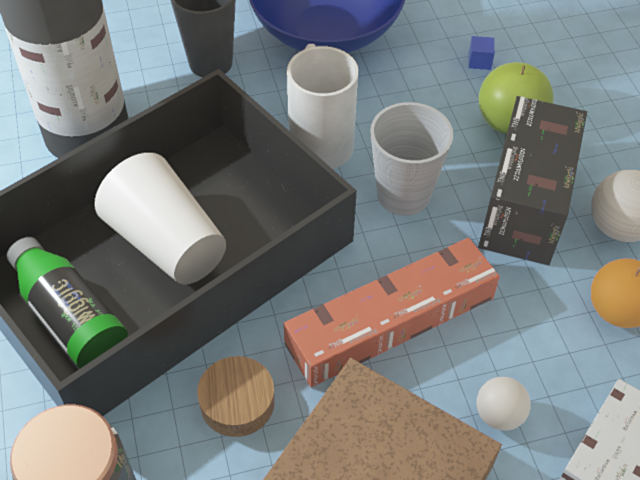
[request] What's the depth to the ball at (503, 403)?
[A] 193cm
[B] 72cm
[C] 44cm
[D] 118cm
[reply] B
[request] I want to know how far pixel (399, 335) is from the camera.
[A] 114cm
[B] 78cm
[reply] B
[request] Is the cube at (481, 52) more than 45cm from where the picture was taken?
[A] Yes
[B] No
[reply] A
